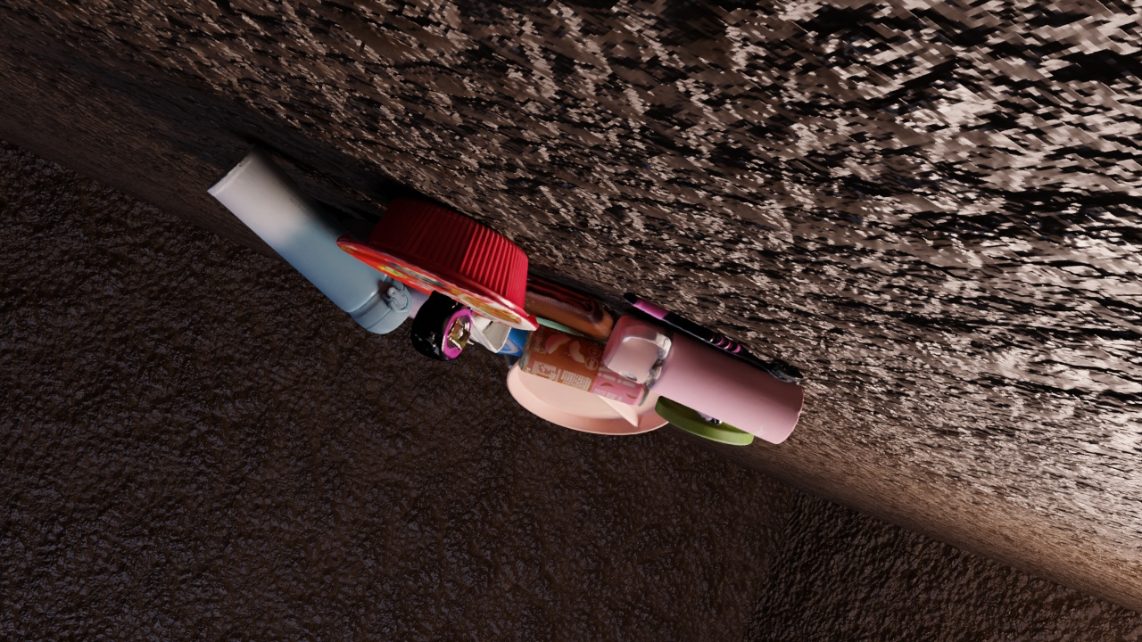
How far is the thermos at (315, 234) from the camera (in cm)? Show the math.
Edges: (230, 169), (403, 320)
Real span parallel to the image plane ~ 22.7 cm
Apparent span = sqrt((403 - 230)**2 + (320 - 169)**2) = 230 px
Focal length ~ 820 px
Depth = focal length * real span / apparent span = 820 * 22.7 / 230 = 80.9 cm
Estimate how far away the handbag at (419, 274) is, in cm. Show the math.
Edges: (338, 246), (525, 311)
Real span parallel to the image plane ~ 22.7 cm
Apparent span = sqrt((525 - 338)**2 + (311 - 246)**2) = 198 px
Depth = focal length * real span / apparent span = 820 * 22.7 / 198 = 94.0 cm
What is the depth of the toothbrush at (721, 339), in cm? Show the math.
Edges: (623, 297), (802, 380)
Real span parallel to the image plane ~ 17.7 cm
Apparent span = sqrt((802 - 623)**2 + (380 - 297)**2) = 197 px
Depth = focal length * real span / apparent span = 820 * 17.7 / 197 = 73.7 cm
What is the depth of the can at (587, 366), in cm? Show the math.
Edges: (523, 351), (647, 390)
Real span parallel to the image plane ~ 14.7 cm
Apparent span = sqrt((647 - 523)**2 + (390 - 351)**2) = 130 px
Depth = focal length * real span / apparent span = 820 * 14.7 / 130 = 92.7 cm
